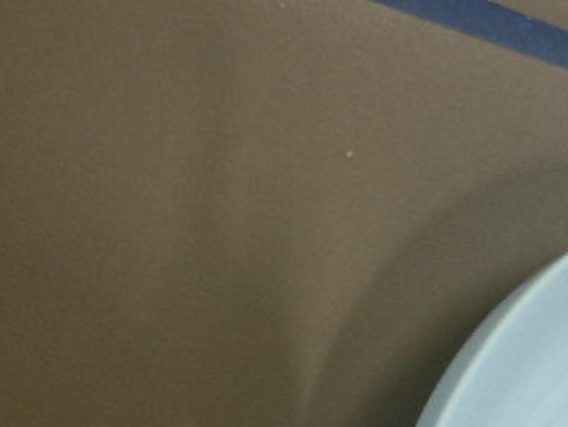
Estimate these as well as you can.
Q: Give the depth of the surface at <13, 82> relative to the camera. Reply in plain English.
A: It's 13.9 cm away.
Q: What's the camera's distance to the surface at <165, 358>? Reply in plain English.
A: About 14.7 cm from the camera.
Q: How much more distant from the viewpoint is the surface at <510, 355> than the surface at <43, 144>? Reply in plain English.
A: 2.5 cm more distance.
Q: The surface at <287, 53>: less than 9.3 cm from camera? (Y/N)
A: N
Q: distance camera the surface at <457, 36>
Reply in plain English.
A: Maybe 17.0 cm.
